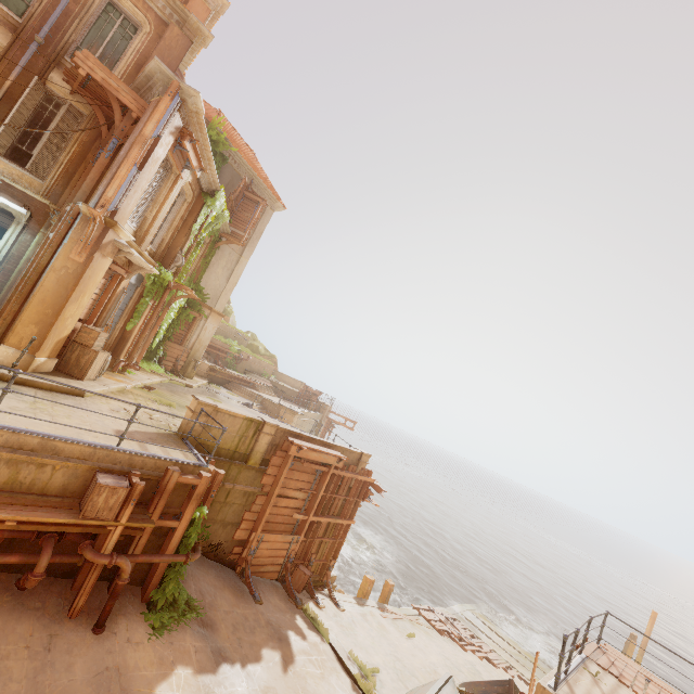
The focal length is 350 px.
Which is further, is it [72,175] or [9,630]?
[72,175]

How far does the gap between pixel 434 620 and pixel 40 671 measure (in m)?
18.6

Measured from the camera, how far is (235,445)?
431 inches

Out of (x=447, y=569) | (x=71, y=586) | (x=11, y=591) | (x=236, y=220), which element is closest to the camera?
(x=11, y=591)

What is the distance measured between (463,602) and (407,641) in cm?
1713

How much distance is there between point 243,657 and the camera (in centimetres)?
822

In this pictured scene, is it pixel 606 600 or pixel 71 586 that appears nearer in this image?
pixel 71 586

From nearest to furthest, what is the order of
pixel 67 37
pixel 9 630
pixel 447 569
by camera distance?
pixel 9 630 < pixel 67 37 < pixel 447 569

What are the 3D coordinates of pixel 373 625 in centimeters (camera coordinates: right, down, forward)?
(104, 1093, 1364)

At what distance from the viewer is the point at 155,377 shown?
1627 cm

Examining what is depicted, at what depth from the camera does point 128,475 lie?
7148 mm

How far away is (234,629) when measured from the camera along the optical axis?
8844 millimetres

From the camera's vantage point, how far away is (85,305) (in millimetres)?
10133

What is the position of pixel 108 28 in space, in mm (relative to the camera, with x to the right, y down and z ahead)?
(-8070, -10791, 11766)

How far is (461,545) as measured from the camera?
4419cm

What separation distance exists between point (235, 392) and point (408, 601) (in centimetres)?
1873

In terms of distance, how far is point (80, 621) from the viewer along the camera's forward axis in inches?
255

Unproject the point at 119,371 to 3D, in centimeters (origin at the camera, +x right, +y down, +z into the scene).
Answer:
(-933, 100, 1426)

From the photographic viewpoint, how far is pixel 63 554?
645cm

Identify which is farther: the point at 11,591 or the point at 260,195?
the point at 260,195

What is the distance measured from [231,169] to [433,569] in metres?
35.8

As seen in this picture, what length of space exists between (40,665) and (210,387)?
18.5 meters

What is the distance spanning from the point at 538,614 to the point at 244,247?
135 feet
